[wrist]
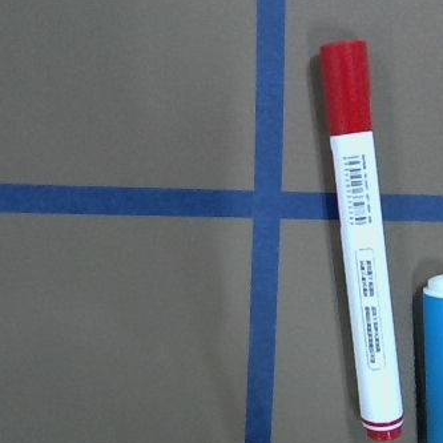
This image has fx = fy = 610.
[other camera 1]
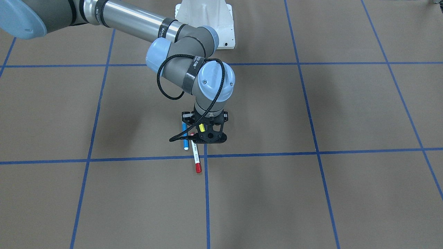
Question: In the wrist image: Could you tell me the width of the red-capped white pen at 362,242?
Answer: 15 mm

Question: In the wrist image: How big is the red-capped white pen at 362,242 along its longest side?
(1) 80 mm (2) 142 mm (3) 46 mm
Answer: (2)

